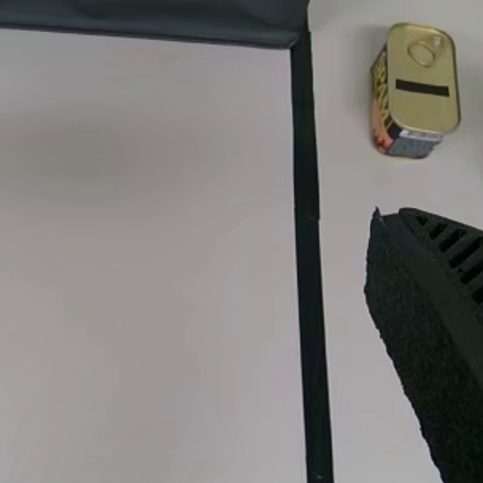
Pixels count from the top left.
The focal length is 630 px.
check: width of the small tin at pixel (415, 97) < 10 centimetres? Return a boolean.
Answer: True
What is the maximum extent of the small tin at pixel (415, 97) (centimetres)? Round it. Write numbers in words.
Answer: Eleven centimetres
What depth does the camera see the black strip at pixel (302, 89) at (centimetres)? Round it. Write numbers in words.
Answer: Fifty-three centimetres
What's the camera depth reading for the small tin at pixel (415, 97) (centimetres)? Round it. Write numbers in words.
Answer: Forty-eight centimetres
